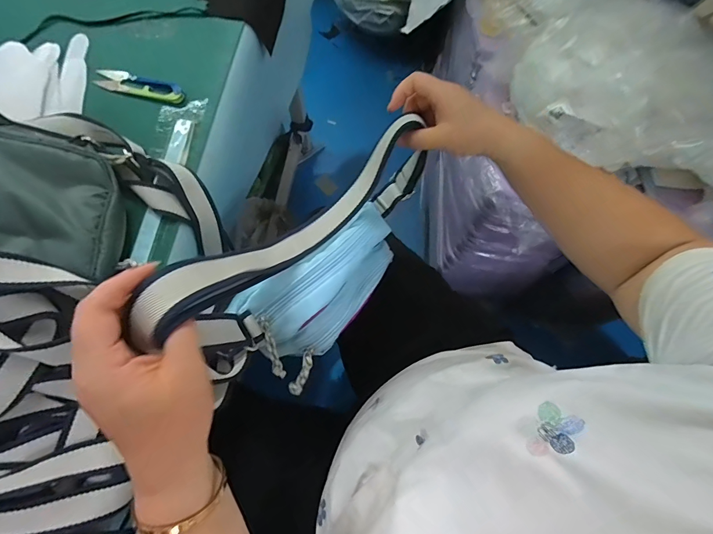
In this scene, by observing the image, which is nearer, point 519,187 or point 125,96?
point 519,187

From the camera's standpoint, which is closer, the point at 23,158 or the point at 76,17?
the point at 23,158

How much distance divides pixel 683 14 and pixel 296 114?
86.0 centimetres

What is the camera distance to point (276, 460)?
0.564m

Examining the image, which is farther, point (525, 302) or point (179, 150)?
point (525, 302)

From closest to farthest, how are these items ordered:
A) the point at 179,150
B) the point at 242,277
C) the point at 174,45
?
the point at 242,277 → the point at 179,150 → the point at 174,45

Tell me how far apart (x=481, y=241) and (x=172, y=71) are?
638 mm

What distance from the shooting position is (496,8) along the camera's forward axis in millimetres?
869

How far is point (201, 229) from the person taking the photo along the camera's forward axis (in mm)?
427

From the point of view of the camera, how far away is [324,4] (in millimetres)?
1354

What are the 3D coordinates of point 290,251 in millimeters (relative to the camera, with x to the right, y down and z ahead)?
(-65, -16, 364)

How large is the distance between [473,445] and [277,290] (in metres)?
0.220

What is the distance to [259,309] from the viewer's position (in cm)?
37.1

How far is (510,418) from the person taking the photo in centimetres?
25.2

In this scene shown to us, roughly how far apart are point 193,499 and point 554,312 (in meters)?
0.931

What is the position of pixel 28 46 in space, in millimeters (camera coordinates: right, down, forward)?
(-414, -279, 467)

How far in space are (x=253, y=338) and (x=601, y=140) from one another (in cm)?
68.8

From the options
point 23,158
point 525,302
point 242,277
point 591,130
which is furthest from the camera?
point 525,302

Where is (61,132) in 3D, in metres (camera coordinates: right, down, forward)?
(-0.322, -0.147, 0.404)

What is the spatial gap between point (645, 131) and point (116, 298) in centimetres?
75.2

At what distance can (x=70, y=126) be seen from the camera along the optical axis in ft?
1.335

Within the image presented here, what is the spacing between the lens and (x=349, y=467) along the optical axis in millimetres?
385

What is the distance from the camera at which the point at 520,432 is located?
24.2cm
